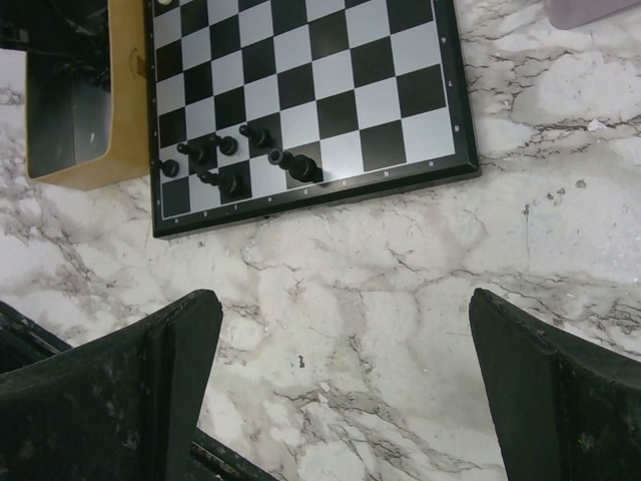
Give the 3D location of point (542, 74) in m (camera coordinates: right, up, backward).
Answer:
(0.145, 0.108, -0.271)

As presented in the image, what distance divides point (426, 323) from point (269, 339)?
128 millimetres

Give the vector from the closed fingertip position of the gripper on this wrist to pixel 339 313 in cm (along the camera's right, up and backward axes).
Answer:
(0.7, -3.4, -17.5)

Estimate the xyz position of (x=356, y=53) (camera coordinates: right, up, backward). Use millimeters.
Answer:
(26, 137, -317)

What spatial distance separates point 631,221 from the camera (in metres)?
0.241

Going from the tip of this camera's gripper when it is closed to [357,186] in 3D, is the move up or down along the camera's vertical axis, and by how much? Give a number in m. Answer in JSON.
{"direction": "up", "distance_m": 0.058}

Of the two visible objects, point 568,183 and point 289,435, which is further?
point 289,435

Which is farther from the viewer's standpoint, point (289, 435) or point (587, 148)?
point (289, 435)

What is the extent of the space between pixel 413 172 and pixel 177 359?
0.700 ft

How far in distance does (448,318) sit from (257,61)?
9.85 inches

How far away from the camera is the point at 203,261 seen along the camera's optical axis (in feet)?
1.271

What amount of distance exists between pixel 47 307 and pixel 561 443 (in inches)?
20.57

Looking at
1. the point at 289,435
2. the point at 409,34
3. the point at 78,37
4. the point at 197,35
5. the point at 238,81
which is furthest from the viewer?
the point at 78,37

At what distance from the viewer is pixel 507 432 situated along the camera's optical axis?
0.108 metres

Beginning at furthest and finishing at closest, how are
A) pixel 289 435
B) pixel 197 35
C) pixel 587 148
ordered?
1. pixel 197 35
2. pixel 289 435
3. pixel 587 148

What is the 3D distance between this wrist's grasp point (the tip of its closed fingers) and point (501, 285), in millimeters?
166

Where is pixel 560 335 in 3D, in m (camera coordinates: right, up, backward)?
(0.055, -0.022, -0.094)

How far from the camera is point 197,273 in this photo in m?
0.389

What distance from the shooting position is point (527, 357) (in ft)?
0.307

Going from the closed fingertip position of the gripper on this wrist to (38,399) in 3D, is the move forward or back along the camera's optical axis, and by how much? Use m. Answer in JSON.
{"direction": "back", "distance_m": 0.079}

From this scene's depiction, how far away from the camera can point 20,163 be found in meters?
0.524

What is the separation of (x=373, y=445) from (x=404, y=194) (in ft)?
0.588

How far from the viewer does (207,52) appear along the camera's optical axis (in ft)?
1.257

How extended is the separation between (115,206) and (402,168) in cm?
29.8

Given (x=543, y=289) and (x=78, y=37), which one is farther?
(x=78, y=37)

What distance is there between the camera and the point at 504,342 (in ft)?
0.357

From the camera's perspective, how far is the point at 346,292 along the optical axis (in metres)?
0.323
